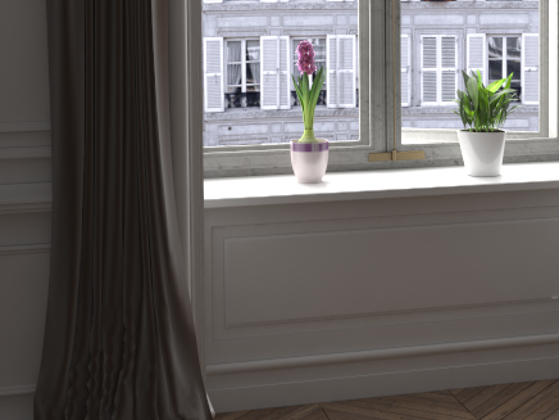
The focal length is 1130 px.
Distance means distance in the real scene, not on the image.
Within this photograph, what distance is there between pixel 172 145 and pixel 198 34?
0.32 m

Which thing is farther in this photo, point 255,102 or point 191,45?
point 255,102

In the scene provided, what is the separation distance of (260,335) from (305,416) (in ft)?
0.94

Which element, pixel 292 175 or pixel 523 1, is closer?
pixel 292 175

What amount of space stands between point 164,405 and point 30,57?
39.7 inches

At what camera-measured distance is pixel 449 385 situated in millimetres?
3885

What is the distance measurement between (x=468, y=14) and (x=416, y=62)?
17.3 inches

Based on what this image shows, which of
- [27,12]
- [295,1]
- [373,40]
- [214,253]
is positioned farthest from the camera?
[295,1]

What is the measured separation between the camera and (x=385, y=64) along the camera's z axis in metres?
3.99

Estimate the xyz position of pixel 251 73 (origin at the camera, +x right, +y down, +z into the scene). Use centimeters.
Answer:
(-17, -82, 682)

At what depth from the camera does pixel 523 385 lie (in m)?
3.90

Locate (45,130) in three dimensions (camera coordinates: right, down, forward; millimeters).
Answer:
(-636, -219, 3126)

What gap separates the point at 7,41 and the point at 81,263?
63cm

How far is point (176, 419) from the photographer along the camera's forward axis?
3.16m

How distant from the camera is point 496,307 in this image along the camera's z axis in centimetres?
389

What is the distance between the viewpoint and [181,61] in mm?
3118

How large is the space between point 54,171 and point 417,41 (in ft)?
13.7

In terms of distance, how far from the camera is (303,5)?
6.78m

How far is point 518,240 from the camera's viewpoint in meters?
3.86

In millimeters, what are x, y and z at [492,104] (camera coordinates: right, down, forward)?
(730, -356, 3841)

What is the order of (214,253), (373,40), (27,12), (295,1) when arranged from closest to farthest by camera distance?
(27,12) → (214,253) → (373,40) → (295,1)

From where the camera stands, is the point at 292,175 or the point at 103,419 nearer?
the point at 103,419

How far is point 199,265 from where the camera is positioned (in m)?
3.28
